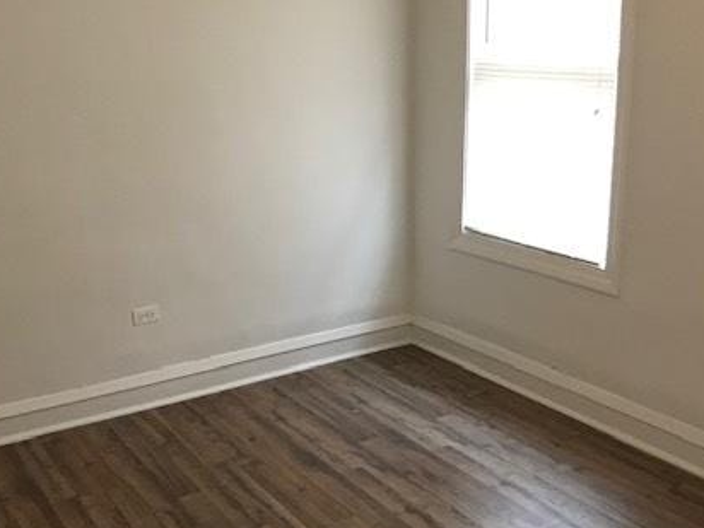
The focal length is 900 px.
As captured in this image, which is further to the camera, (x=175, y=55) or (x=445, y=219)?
(x=445, y=219)

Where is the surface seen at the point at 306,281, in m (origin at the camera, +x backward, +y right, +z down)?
(-4.38, -0.22, 0.08)

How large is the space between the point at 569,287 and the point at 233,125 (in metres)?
1.61

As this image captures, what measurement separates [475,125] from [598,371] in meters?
1.27

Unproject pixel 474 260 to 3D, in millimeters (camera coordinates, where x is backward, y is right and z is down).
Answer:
(-4320, 577, -15)

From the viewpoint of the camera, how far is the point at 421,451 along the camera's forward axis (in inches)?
141

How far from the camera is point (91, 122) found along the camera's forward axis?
3.64 m

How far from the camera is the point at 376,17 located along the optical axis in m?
4.34

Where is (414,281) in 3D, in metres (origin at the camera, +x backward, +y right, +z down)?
(-4.74, 0.32, 0.09)

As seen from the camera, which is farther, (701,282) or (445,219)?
(445,219)

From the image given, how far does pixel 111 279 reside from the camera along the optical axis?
3.82 meters

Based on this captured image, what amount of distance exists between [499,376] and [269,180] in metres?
1.41

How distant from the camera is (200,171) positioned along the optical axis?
3.96 meters

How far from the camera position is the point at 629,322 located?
3.59 meters

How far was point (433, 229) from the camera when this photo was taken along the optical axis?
180 inches

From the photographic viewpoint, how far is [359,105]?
4.38 m

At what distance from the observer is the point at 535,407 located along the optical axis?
396 centimetres

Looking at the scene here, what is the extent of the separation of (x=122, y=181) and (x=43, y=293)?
0.56m

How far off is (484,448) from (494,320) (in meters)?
0.82

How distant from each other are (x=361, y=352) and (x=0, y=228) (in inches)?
74.5

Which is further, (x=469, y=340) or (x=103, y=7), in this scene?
(x=469, y=340)
